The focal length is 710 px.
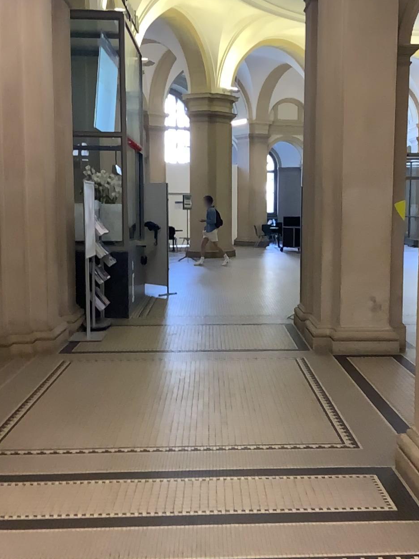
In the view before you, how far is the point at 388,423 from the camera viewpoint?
4798 mm

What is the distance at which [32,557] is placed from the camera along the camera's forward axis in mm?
3202

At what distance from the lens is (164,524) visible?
3.50 m

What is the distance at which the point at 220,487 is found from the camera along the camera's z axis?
393cm

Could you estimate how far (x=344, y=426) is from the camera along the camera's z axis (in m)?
4.84

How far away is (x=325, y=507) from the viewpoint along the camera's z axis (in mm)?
3653

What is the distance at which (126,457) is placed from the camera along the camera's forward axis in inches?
173

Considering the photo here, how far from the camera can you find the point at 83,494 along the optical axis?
388 cm
